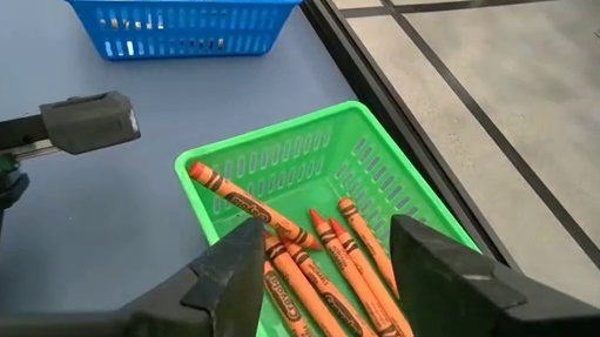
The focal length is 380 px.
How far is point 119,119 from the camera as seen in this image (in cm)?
15.0

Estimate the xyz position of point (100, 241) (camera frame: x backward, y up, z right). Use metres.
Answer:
(-0.200, -0.039, -0.107)

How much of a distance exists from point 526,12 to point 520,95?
2.600 feet

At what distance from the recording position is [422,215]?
0.201m

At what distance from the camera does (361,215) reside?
0.237 metres

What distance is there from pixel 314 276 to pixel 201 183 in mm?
79

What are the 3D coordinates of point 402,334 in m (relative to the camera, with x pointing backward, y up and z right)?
(-0.200, -0.087, 0.053)

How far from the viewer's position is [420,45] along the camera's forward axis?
70.26 inches

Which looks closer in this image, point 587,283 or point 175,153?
point 175,153

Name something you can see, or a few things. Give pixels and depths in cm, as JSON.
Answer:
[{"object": "green basket", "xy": [303, 175], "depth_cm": 23.6}]

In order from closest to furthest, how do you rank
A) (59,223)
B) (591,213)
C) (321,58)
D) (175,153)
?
(59,223)
(175,153)
(321,58)
(591,213)

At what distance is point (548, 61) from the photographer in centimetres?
196.4

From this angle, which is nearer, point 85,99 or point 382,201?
point 85,99

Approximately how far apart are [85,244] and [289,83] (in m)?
0.183

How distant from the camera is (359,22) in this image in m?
1.771

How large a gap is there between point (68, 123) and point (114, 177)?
0.280 ft

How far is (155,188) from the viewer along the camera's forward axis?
8.86 inches

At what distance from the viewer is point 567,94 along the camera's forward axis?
6.036 feet
